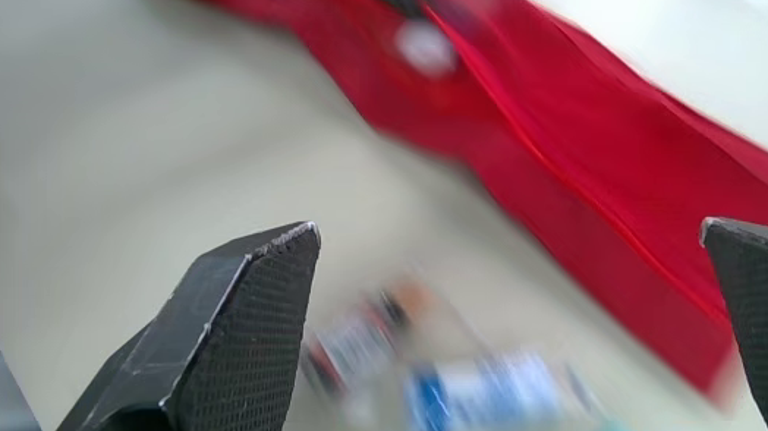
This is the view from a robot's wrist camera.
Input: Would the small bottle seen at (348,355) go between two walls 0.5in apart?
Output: no
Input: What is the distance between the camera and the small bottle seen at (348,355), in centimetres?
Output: ~24.4cm
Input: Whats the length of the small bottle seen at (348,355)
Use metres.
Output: ~0.068m
